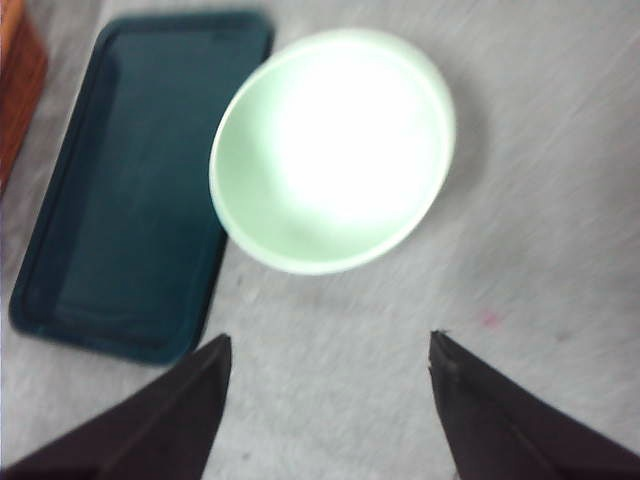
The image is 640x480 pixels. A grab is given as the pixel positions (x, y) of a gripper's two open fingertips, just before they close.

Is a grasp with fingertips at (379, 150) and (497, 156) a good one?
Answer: Yes

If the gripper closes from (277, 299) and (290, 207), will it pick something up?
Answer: Yes

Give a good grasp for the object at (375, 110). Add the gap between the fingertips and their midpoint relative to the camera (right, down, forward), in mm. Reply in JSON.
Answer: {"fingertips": [[371, 133], [484, 99]], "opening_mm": 67, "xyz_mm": [58, -72, 267]}

